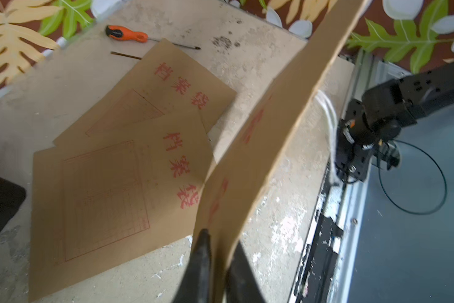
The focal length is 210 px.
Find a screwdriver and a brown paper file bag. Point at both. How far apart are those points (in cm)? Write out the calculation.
Screwdriver: pixel (120, 33), depth ≈ 55.5 cm
Brown paper file bag: pixel (117, 185), depth ≈ 39.5 cm
Difference in the image plane ≈ 34.4 cm
Depth difference = 55.5 − 39.5 = 16.0 cm
Distance = √(difference in the image plane² + depth difference²) = √(34.4² + 16.0²) = 37.9 cm
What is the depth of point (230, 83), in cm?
54.2
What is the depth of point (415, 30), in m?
0.54
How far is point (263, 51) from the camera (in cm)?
61.0
